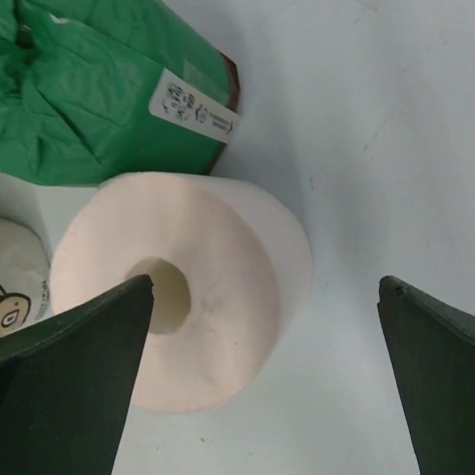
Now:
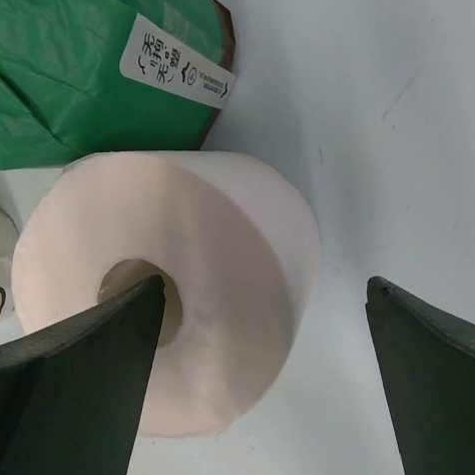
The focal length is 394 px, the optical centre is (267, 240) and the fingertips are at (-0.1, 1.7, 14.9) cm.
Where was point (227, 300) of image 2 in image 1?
[228, 292]
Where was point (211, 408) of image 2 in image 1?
[213, 385]
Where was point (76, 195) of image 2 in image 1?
[108, 207]
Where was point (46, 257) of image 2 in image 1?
[82, 257]
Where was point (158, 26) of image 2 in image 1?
[179, 77]
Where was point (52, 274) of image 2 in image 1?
[86, 271]
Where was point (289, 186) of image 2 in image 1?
[284, 209]
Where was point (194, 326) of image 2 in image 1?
[201, 313]
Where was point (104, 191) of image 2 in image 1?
[132, 203]
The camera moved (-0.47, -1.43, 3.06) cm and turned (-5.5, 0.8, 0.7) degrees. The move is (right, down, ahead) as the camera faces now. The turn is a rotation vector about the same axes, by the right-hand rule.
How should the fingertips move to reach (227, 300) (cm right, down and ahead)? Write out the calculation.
Match in image 1: (228, 292)
Lens distortion: small
Without the rotation = (228, 292) rotated by (5.5, -0.8, -0.7) degrees = (223, 254)
Parallax in y = 254 - 300 = -46 px
Pixels from centre = 254 - 240 = 14 px
Depth = (focal length * move down - pixels from centre * move ahead) / parallax = (394 * (-1.43) - 14 * 3.06) / (-46) = (-563.42 - 42.84) / (-46) = -606.26 / (-46) = 13.2 cm
Right of the camera = (x - centre x) * depth / focal length = (227 - 267) * 13.2 / 394 = -1.3 cm
Down from the camera = (y - centre y) * depth / focal length = (300 - 240) * 13.2 / 394 = 2.0 cm
Offset = (right, down, depth) - fingertips = (-1.3, 2.0, 13.2) - (-0.1, 1.7, 14.9) = (-1.2, 0.3, -1.7) cm
Is that point where the fingertips would close? maybe
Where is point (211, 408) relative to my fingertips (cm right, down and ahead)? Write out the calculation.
Match in image 1: (213, 385)
Lens distortion: small
Without the rotation = (213, 385) rotated by (5.5, -0.8, -0.7) degrees = (211, 344)
Parallax in y = 344 - 408 = -64 px
Pixels from centre = 344 - 240 = 104 px
Depth = (focal length * move down - pixels from centre * move ahead) / parallax = (394 * (-1.43) - 104 * 3.06) / (-64) = (-563.42 - 318.24) / (-64) = -881.66 / (-64) = 13.8 cm
Right of the camera = (x - centre x) * depth / focal length = (211 - 267) * 13.8 / 394 = -2.0 cm
Down from the camera = (y - centre y) * depth / focal length = (408 - 240) * 13.8 / 394 = 5.9 cm
Offset = (right, down, depth) - fingertips = (-2.0, 5.9, 13.8) - (-0.1, 1.7, 14.9) = (-1.9, 4.2, -1.1) cm
Is that point where the fingertips would close? maybe
